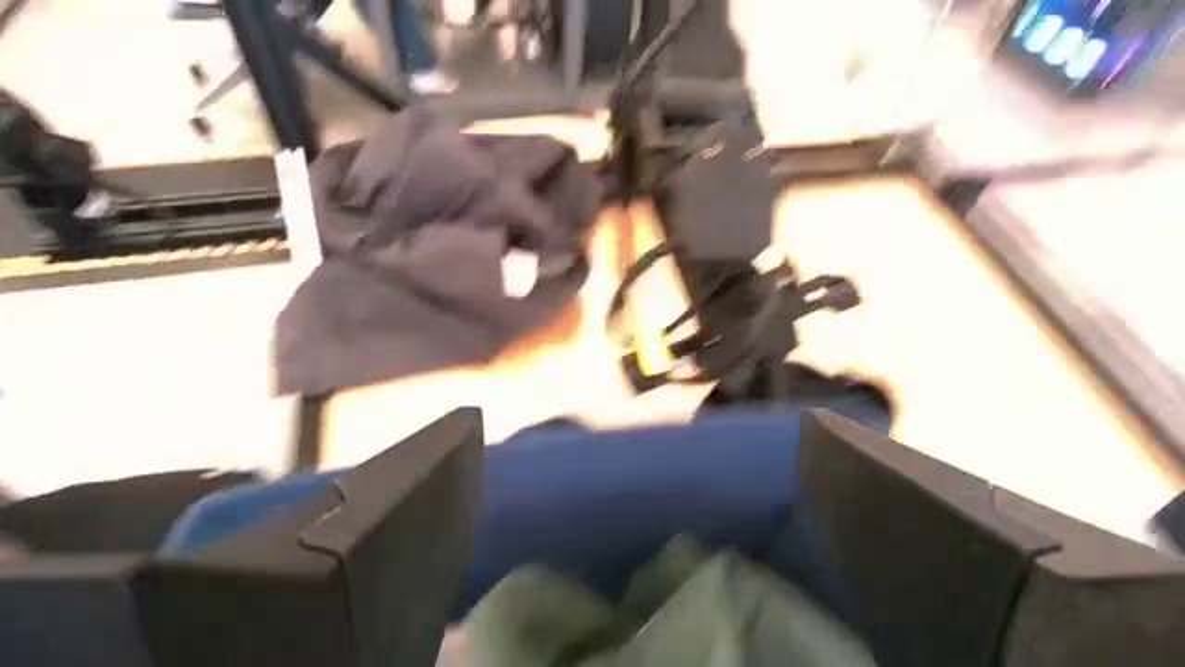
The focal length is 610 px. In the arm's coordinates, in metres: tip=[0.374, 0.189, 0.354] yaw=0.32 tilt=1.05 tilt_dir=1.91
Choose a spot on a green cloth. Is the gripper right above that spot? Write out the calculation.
Green cloth: at (710, 612)
Spot straight below the gripper: (634, 643)
Gap right in the image ≈ 0.028 m
Gap up in the image ≈ 0.009 m
Image right, in the arm's axes = (cos(yaw), sin(yaw)) = (cos(0.32), sin(0.32)) = (0.949, 0.315)
Image up, in the arm's axes = (-sin(yaw), cos(yaw)) = (-0.315, 0.949)
Move = gap right * image right + gap up * image up = 0.028 * (0.949, 0.315) + 0.009 * (-0.315, 0.949) = (0.024, 0.017) m
Goal = tip + move = (0.374, 0.189) + (0.024, 0.017) = (0.398, 0.206) m
Length of the move = sqrt(0.024^2 + 0.017^2) = 0.029 m
Lined up (within 0.02 m)? 0.029 >= 0.02, so no
